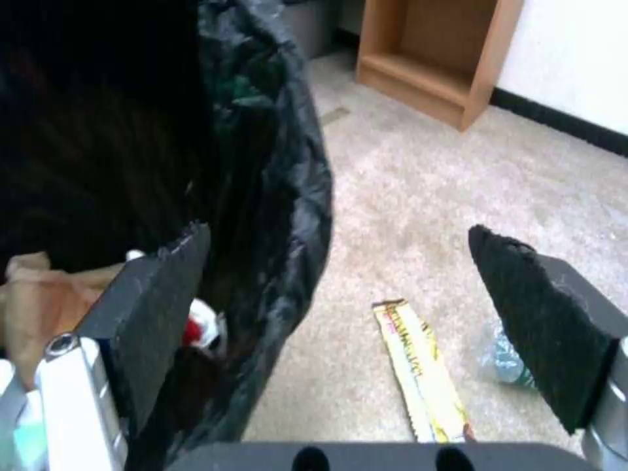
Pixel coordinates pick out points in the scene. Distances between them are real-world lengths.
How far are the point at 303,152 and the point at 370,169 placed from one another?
0.583 meters

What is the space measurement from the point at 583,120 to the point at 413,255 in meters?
0.881

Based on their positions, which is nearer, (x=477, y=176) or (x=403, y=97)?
(x=477, y=176)

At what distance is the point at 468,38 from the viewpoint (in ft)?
3.630

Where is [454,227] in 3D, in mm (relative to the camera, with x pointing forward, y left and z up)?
(632, -277, 10)

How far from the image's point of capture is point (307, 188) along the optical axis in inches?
6.97

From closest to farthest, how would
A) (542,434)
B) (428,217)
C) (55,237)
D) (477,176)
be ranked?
(55,237) < (542,434) < (428,217) < (477,176)

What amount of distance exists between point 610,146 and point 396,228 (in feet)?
2.929

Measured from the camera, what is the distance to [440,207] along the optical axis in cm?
67.5

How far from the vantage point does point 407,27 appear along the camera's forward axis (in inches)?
48.69

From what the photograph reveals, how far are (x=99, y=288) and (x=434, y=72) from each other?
1.095 meters

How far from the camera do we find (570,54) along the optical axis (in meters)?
0.990

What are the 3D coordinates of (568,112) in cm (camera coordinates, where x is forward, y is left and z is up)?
(103.8, -82.9, 30.1)

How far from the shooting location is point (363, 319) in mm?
455

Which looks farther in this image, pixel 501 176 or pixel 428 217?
pixel 501 176

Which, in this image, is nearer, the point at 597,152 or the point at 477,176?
the point at 477,176

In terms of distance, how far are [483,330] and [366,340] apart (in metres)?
0.183

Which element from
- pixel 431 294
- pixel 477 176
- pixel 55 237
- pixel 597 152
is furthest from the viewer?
pixel 597 152

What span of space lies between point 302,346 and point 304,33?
92.7 cm

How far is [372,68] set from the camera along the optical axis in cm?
108.6

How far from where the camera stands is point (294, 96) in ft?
0.573

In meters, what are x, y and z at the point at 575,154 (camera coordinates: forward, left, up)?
(0.954, -0.783, 0.181)

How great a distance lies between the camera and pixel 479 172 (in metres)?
0.802
